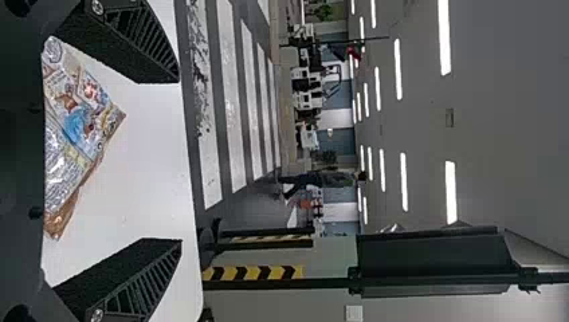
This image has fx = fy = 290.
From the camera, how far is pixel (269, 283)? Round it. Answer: The depth is 5 ft.
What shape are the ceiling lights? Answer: They're long, thin rectangular strips.
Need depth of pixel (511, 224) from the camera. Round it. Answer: Roughly 9 ft.
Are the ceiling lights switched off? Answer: No, the ceiling lights are on.
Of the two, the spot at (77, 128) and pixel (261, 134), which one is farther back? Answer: Pixel (261, 134) is deeper.
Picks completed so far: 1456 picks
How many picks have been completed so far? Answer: 1456 picks have been completed so far.
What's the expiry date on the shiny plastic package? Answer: I can't tell its expiry date from this photo.
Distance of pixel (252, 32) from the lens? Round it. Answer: About 15 ft from the camera.
